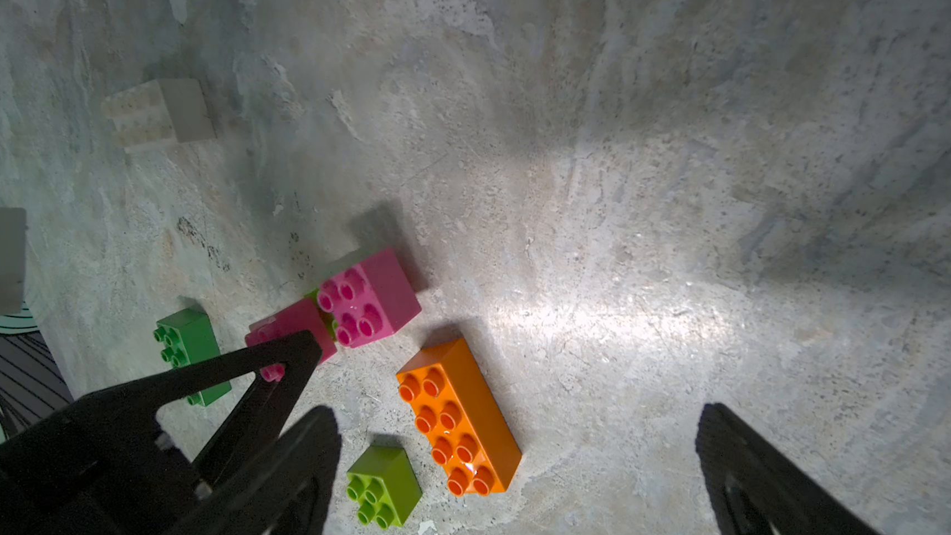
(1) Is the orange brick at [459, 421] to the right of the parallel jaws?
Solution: no
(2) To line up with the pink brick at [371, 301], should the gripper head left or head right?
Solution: left
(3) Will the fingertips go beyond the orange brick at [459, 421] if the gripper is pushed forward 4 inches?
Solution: yes
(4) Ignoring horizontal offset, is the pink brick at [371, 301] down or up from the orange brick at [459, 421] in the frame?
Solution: up
